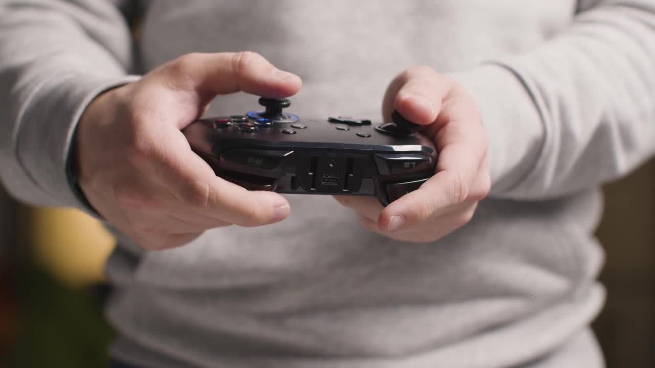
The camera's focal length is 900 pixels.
The camera is separated from the game controller at 314,153 by 53.9 cm.
Point 388,281 is at a depth of 70.9 cm.
The photo places point 645,0 at a depth of 73.4 cm.
The 3D distance between point 254,6 and the game controller at 314,153 comes to 23.3 cm.
Seen from the camera, point 254,6 lies at a depth of 72.8 cm.
The z-distance from the camera to point 311,308 is 70.7 cm.
